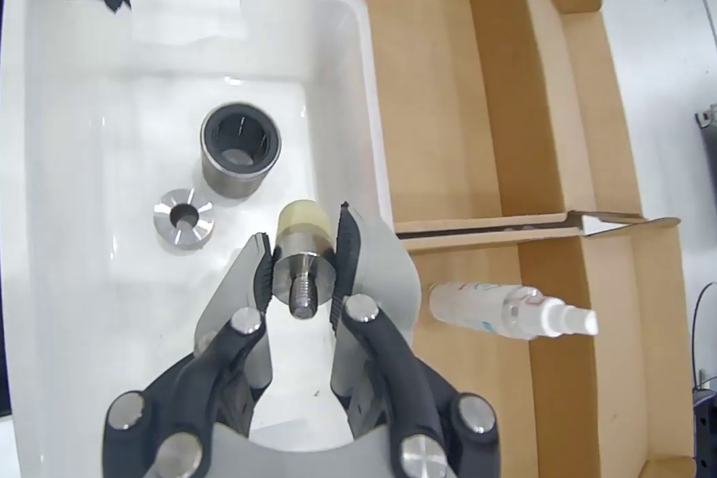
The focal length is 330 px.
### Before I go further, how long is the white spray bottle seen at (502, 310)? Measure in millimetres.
That's around 134 millimetres.

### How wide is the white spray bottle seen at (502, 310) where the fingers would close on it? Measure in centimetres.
Around 4 centimetres across.

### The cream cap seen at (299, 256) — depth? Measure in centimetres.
Around 11 centimetres.

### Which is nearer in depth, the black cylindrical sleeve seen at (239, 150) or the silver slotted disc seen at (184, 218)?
I'd say the silver slotted disc.

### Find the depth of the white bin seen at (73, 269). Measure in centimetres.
22 centimetres.

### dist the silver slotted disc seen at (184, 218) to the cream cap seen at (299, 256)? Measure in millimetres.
Estimated: 136 millimetres.

